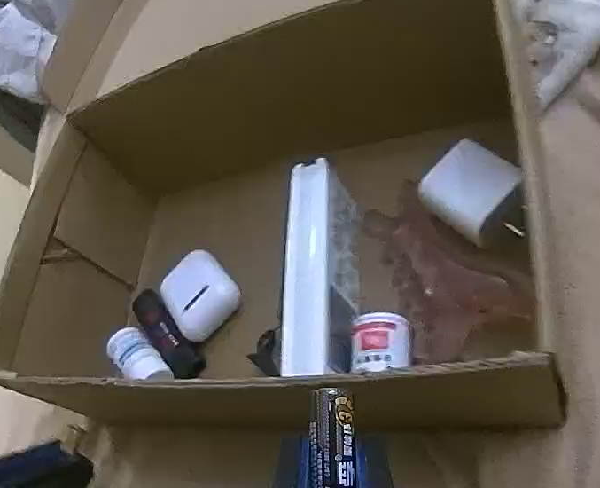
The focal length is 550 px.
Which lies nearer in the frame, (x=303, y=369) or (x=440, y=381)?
(x=440, y=381)

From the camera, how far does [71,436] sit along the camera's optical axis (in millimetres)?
331

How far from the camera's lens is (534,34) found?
0.289 m

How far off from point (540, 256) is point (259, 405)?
11.9 cm

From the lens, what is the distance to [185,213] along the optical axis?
1.259ft

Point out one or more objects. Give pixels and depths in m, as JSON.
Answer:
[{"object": "white charger", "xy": [471, 191], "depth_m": 0.247}, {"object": "dark blue battery", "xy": [334, 472], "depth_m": 0.103}]

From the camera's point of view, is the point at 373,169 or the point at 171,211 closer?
the point at 373,169

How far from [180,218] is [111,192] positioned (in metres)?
0.053

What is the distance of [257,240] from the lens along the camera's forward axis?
13.19 inches

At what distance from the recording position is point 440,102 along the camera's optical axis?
0.289 m

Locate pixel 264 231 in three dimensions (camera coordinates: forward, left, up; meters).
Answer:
(0.336, 0.022, 0.008)

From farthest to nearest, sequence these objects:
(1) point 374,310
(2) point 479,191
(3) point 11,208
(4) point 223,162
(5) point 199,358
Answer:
(3) point 11,208
(4) point 223,162
(5) point 199,358
(1) point 374,310
(2) point 479,191

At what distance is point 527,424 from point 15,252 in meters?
0.284

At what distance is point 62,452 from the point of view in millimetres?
224

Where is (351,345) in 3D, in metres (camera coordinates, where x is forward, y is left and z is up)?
(0.241, -0.023, -0.045)

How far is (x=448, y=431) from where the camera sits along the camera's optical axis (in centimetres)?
21.6

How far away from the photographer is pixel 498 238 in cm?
25.0

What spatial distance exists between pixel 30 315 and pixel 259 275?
0.140 meters
